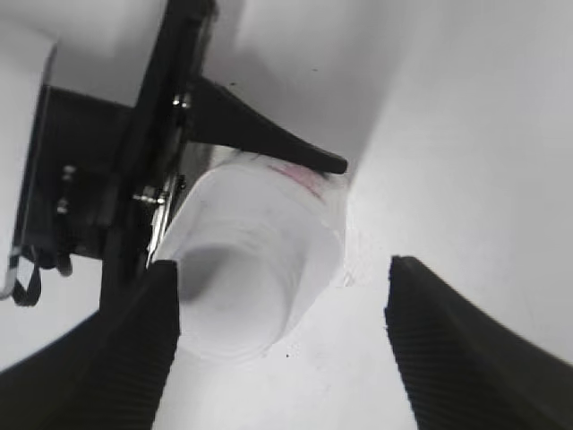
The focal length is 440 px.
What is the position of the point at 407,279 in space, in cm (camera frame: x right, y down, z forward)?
(2.8, 1.9, 10.3)

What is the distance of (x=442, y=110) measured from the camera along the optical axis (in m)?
0.218

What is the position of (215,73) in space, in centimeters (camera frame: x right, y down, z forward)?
(-3.9, -6.6, 23.2)

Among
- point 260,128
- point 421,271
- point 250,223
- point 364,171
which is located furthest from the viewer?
point 364,171

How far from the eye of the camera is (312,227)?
143mm

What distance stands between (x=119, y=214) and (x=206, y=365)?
6.24 inches

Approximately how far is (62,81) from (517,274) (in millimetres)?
268

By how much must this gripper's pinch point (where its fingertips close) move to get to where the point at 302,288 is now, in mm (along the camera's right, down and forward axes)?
(6, 4, 23)

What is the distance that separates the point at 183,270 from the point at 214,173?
0.122ft

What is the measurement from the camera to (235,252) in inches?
4.73

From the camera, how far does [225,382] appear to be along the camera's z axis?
0.283 m

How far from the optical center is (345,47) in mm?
218

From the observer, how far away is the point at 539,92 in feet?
0.686

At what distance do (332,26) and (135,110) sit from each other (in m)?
0.106

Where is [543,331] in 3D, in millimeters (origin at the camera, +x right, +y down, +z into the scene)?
(138, 72, 239)

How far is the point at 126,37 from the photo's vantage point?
23.4 centimetres

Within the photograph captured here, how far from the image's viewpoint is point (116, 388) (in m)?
0.081

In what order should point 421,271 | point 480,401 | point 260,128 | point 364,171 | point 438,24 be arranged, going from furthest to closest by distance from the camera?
point 364,171, point 438,24, point 260,128, point 421,271, point 480,401

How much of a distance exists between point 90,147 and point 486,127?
179mm

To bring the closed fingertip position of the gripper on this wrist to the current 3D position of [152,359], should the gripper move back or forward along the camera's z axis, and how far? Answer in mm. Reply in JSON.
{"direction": "back", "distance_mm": 21}

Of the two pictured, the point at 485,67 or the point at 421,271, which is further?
the point at 485,67

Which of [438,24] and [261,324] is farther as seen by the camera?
[438,24]

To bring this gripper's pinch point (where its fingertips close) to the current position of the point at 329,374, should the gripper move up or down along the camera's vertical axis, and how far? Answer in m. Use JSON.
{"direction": "down", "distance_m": 0.081}

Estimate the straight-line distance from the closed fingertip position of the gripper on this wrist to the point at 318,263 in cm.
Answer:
2.5

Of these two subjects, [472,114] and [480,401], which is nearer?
[480,401]

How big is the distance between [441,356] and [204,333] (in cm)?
6.7

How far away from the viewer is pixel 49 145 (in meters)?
0.157
